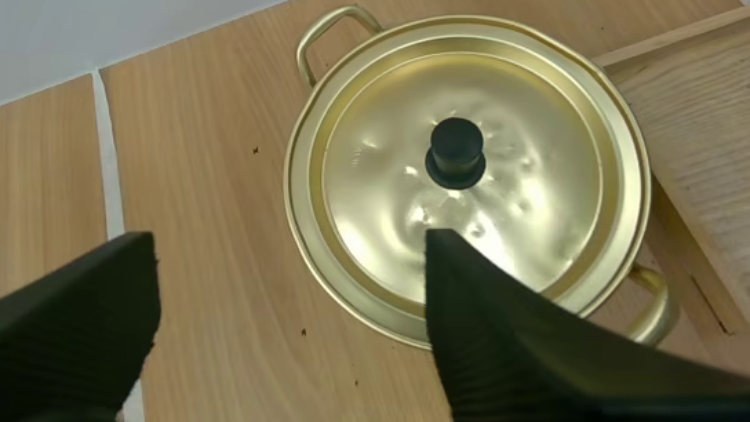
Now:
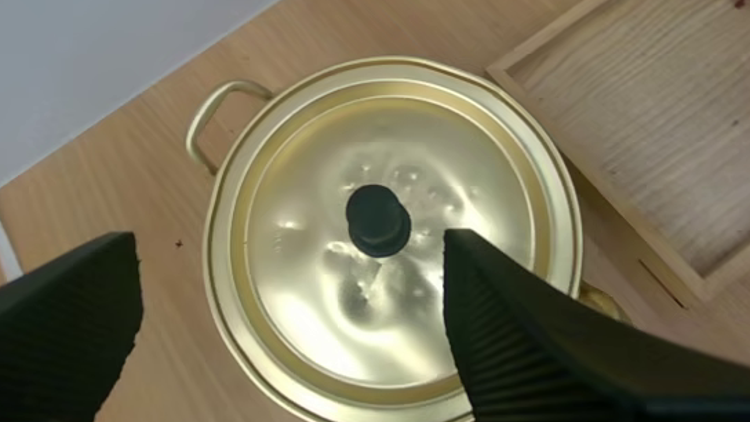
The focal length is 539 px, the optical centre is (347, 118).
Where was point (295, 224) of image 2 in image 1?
[376, 144]
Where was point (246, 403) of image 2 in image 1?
[282, 303]
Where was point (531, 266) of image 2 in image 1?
[587, 239]
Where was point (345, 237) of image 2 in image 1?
[420, 165]
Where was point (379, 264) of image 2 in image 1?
[447, 195]
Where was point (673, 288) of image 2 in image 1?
[721, 311]
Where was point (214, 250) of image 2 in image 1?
[297, 149]
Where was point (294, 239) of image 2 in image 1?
[372, 157]
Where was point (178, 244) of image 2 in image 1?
[255, 151]
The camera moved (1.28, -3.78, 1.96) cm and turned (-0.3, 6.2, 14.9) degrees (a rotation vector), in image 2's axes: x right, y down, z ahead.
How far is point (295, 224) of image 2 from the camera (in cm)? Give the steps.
Match in image 1: (376, 144)
Lens distortion: small
Without the rotation = (376, 144) rotated by (0.3, -6.2, -14.9) degrees = (324, 140)
Disparity in y = 140 - 224 = -84 px
Pixels from centre = 140 - 118 = 22 px
Depth = (focal length × move down - pixels from centre × move ahead) / disparity = (539 × (-3.78) - 22 × 1.96) / (-84) = (-2037.42 - 43.12) / (-84) = -2080.54 / (-84) = 24.8 cm
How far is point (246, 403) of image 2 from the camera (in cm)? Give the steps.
Match in image 1: (282, 303)
Lens distortion: small
Without the rotation = (282, 303) rotated by (0.3, -6.2, -14.9) degrees = (273, 321)
Disparity in y = 321 - 403 = -82 px
Pixels from centre = 321 - 118 = 203 px
Depth = (focal length × move down - pixels from centre × move ahead) / disparity = (539 × (-3.78) - 203 × 1.96) / (-82) = (-2037.42 - 397.88) / (-82) = -2435.3 / (-82) = 29.7 cm
